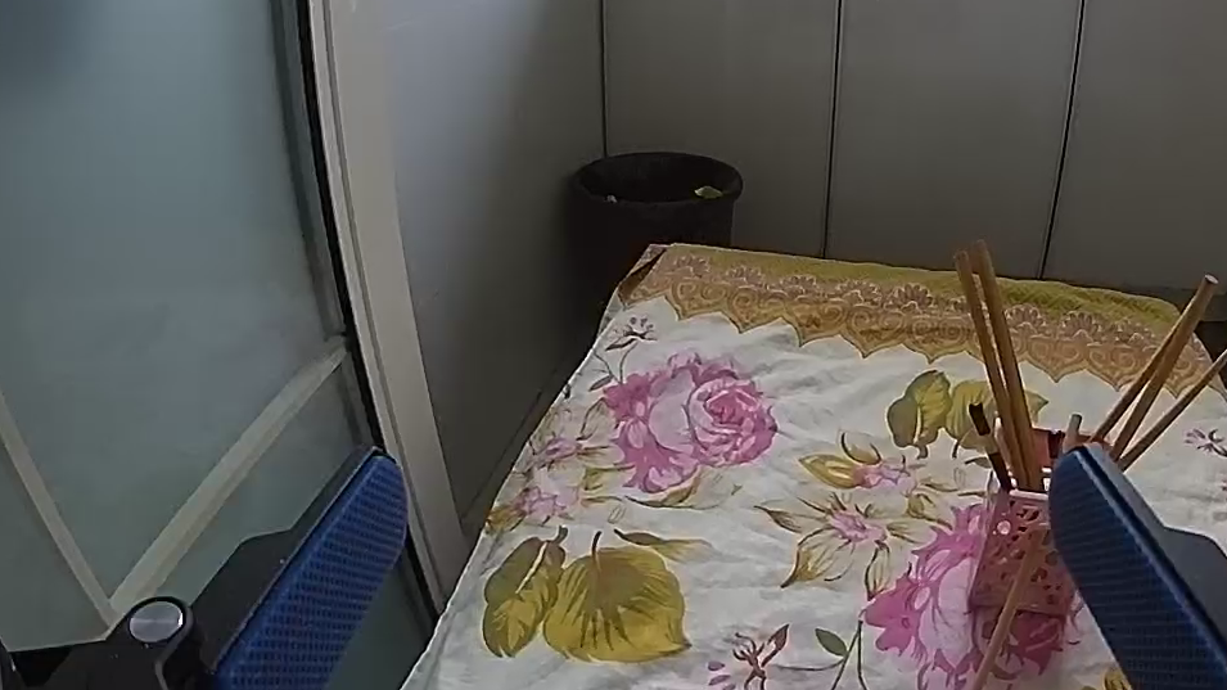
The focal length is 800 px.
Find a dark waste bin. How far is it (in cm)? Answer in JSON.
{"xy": [607, 210], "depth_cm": 110.3}
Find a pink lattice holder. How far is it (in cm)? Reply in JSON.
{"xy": [1014, 510], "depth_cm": 41.5}
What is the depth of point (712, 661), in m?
0.41
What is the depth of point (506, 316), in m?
1.02
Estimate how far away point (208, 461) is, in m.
0.34
